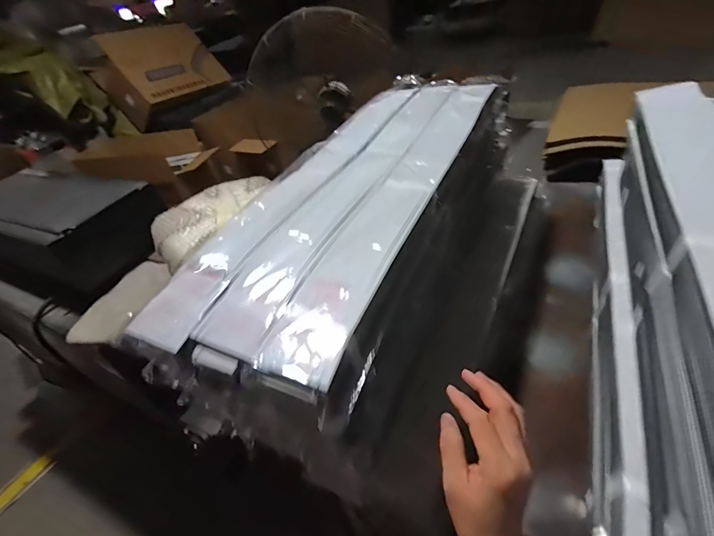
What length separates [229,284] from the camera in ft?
1.748

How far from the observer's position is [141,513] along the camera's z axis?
182.2 cm

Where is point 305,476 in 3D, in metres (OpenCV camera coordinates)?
(-0.091, 0.372, 0.652)

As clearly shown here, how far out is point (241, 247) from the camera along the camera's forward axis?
58.1cm

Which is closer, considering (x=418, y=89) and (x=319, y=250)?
(x=319, y=250)

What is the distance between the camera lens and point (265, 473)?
6.556 feet

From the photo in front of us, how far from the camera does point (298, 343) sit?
0.428 m

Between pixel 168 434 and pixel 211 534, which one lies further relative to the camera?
pixel 211 534

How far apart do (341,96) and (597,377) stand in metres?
1.507

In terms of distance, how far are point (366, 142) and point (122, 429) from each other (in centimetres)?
167.5

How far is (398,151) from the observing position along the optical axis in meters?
0.794

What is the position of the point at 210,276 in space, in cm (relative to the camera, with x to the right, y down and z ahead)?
(-21.8, 1.2, 54.3)

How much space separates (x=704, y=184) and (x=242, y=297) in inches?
26.43

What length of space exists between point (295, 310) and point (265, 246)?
0.159 meters

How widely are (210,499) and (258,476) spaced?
0.256 m

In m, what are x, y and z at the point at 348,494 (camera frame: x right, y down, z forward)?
(-0.014, 0.387, 0.626)

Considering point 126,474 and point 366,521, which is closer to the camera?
point 366,521

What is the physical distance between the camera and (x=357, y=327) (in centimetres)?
43.7

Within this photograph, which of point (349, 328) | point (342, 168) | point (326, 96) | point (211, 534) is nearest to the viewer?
point (349, 328)

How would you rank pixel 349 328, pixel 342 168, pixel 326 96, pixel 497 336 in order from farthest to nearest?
1. pixel 326 96
2. pixel 497 336
3. pixel 342 168
4. pixel 349 328

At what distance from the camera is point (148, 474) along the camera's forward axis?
69.62 inches

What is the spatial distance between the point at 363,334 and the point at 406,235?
0.184m

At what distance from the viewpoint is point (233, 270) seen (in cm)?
55.2
